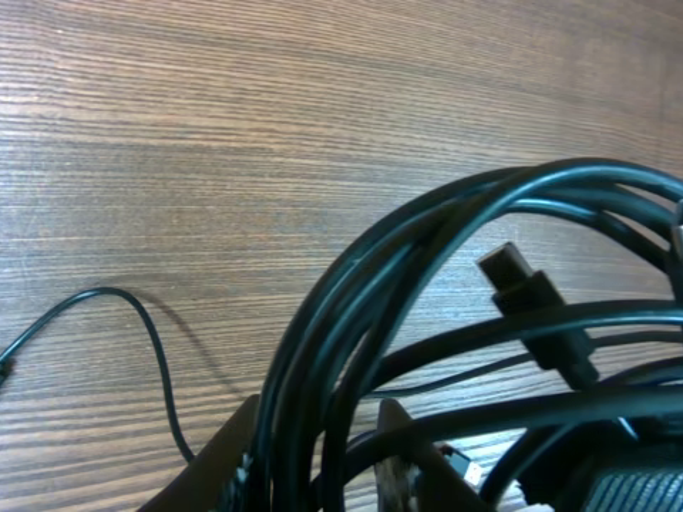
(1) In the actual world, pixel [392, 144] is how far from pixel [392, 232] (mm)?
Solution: 196 mm
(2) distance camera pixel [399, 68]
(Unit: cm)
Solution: 28.0 cm
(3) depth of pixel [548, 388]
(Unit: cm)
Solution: 34.0 cm
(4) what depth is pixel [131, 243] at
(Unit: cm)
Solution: 22.2 cm
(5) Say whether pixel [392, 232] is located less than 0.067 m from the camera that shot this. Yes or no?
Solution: no
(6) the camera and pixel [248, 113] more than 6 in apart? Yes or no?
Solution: yes
